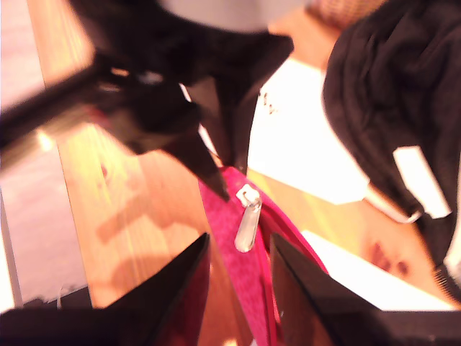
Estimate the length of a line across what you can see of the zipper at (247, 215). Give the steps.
Real size: about 4.1 cm
Opposite edges: (246, 252), (249, 185)
Apparent size = sqrt((249 - 246)^2 + (252 - 185)^2) = 67 px
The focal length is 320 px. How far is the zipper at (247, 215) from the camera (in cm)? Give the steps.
Distance from the camera = focal length * real size / apparent size = 320 * 4.1 / 67 = 19.6 cm
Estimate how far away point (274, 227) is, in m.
0.192
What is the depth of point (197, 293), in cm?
10.6
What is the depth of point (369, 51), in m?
0.441
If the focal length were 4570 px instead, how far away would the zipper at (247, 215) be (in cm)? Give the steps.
Distance from the camera = focal length * real size / apparent size = 4570 * 4.1 / 67 = 279.7 cm
